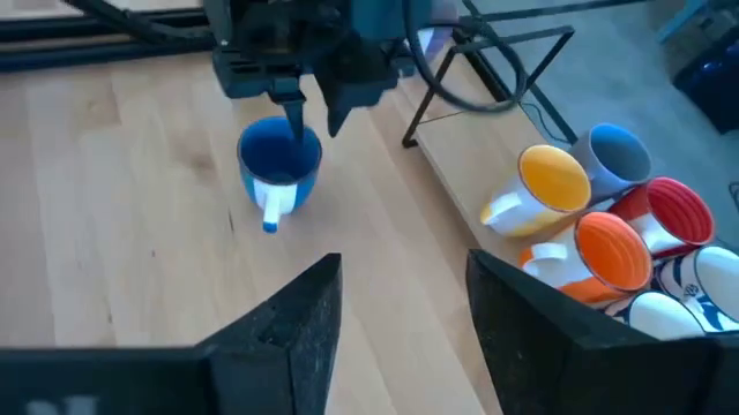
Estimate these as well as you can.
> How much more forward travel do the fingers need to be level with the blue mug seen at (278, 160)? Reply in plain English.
Roughly 12.4 in.
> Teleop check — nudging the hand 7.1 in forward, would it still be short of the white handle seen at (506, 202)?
yes
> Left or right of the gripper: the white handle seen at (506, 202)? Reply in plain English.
It's right for the white handle seen at (506, 202).
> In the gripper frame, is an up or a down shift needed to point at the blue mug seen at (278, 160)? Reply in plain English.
In the tool frame, pointing straight at the blue mug seen at (278, 160) requires the gripper to move down.
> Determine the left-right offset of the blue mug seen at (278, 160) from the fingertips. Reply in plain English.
That's 4.4 in to the left.
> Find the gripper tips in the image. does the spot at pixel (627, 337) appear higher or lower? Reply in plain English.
In the image, the spot at pixel (627, 337) appears lower than the gripper tips.
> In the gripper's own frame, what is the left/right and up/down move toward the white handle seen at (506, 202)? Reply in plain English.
It's 5.3 in to the right and 3.1 in down in the gripper's frame.
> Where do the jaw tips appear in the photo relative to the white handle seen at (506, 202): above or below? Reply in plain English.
The jaw tips appear below the white handle seen at (506, 202) in the photo.
